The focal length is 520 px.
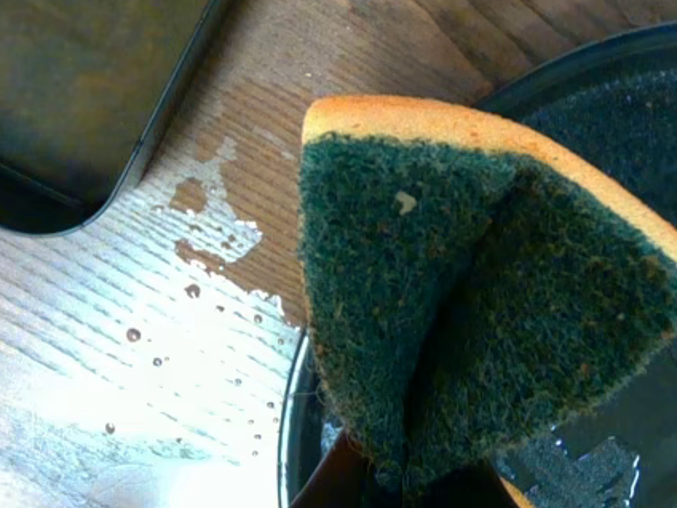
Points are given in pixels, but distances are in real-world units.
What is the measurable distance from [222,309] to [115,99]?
0.286 feet

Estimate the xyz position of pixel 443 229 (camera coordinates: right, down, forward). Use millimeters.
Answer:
(14, -3, 67)

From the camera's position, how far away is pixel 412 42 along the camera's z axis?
0.649 ft

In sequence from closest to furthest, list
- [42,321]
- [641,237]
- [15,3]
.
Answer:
[641,237], [15,3], [42,321]

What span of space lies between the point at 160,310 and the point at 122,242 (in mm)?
30

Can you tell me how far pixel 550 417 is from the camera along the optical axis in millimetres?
60

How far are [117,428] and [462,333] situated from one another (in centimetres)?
19.6

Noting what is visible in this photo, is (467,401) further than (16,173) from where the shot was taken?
No

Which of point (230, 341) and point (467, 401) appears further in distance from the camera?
point (230, 341)

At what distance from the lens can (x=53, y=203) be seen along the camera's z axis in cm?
19.5

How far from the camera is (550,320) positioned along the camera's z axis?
0.201ft

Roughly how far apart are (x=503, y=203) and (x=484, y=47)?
0.157 m

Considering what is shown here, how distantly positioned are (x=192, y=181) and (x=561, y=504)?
21.6cm

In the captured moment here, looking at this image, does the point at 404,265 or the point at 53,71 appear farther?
the point at 53,71

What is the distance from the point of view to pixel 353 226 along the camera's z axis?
66 millimetres

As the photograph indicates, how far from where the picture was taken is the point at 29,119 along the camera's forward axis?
7.83 inches

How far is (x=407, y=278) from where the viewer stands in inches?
2.74

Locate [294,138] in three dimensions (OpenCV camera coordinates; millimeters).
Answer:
(-16, -45, 204)

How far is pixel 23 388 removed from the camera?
8.67 inches

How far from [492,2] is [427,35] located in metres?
0.029

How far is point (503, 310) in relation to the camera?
66 millimetres

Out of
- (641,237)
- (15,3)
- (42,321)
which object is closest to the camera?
(641,237)

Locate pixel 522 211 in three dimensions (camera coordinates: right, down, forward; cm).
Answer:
(2.4, -0.5, 6.4)
